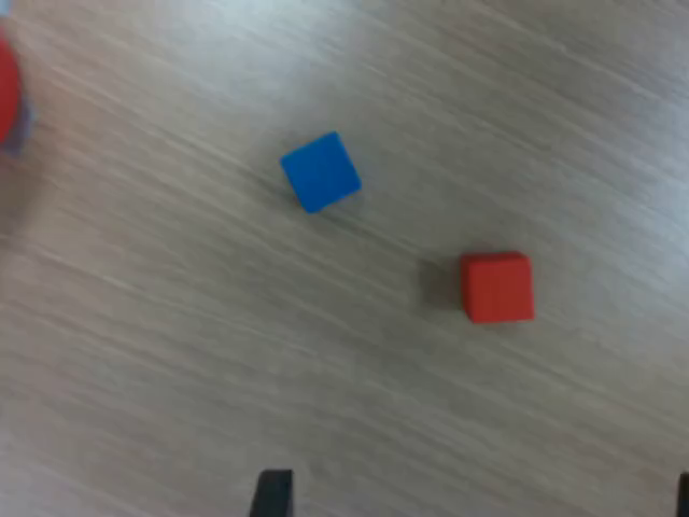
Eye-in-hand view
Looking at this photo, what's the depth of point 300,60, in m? ~0.280 meters.
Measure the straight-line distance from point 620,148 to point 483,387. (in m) ~0.121 meters.
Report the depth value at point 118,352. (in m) ~0.300 meters.
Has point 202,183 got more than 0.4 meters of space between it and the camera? No.
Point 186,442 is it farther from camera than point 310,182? Yes.
